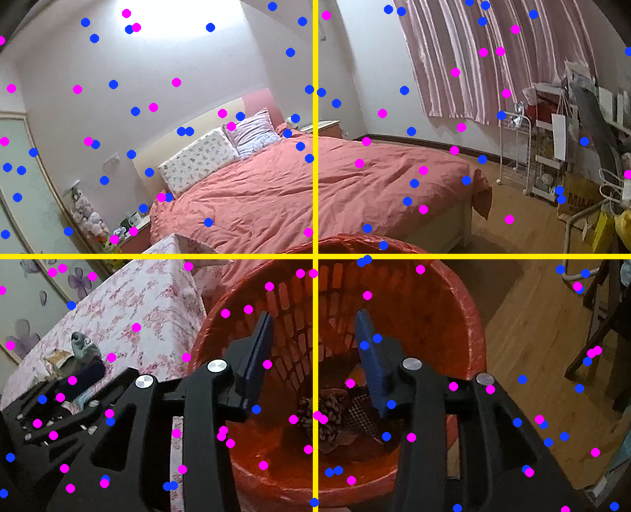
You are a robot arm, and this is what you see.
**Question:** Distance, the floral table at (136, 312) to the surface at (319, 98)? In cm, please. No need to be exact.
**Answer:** 280 cm

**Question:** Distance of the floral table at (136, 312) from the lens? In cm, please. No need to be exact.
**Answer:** 30 cm

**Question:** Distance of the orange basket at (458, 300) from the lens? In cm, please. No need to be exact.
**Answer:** 18 cm

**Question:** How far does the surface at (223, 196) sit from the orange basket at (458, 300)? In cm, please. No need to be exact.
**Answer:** 147 cm

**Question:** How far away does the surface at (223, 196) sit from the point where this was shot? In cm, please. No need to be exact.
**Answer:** 142 cm

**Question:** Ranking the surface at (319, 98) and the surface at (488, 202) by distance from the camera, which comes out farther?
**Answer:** the surface at (319, 98)

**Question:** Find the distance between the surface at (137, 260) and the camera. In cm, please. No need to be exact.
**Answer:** 45 cm

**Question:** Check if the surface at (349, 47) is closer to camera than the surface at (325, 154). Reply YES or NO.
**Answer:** NO

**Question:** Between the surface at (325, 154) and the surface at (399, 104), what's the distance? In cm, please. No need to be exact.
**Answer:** 157 cm

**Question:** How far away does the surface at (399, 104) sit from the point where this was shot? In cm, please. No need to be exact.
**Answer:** 222 cm

